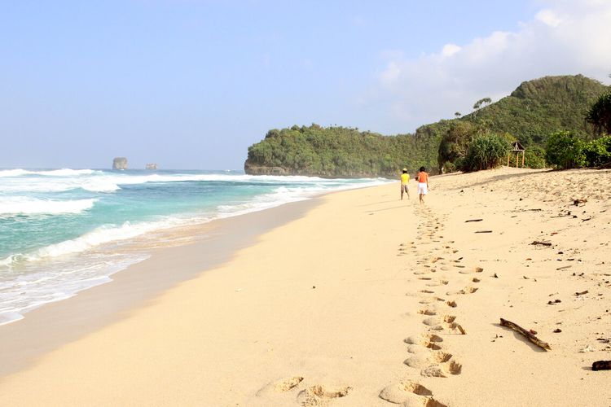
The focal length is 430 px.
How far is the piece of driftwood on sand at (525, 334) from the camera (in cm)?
290.2
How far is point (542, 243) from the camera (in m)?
5.760
